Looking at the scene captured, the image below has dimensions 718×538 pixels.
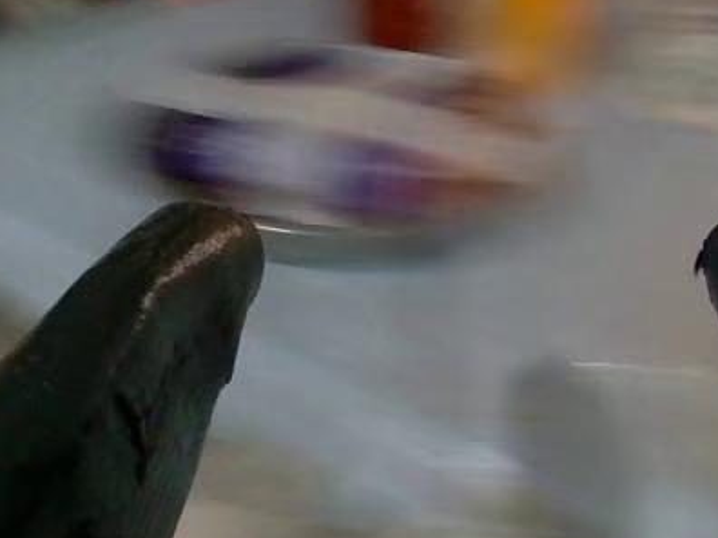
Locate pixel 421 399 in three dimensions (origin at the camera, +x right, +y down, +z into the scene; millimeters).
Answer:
(19, 39, 228)

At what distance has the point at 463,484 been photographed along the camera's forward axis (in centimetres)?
23.1

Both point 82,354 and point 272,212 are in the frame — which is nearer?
point 82,354

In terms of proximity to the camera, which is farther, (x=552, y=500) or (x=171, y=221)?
(x=552, y=500)

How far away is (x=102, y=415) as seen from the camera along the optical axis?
0.064 m

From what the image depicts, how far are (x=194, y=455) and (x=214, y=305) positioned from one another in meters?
0.018

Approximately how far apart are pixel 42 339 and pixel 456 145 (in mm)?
247

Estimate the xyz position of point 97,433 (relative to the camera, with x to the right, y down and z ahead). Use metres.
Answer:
(-0.021, 0.013, 0.063)

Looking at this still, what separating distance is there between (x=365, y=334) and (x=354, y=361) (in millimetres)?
14

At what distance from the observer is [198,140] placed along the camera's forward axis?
12.66 inches

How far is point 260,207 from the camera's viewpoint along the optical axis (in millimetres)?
293

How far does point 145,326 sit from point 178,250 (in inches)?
0.53

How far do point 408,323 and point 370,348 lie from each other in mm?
18

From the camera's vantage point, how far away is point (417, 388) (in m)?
0.232

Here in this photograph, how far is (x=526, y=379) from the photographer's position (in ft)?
0.770

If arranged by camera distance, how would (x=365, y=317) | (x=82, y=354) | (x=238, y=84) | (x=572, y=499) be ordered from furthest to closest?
1. (x=238, y=84)
2. (x=365, y=317)
3. (x=572, y=499)
4. (x=82, y=354)

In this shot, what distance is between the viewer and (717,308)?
0.100m

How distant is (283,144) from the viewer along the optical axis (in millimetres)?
307

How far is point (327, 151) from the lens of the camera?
0.981 ft

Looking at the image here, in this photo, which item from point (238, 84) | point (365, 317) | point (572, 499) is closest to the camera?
point (572, 499)

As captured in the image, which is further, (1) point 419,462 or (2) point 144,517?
(1) point 419,462

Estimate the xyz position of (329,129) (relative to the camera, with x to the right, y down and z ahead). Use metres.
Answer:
(-0.012, -0.059, 0.309)
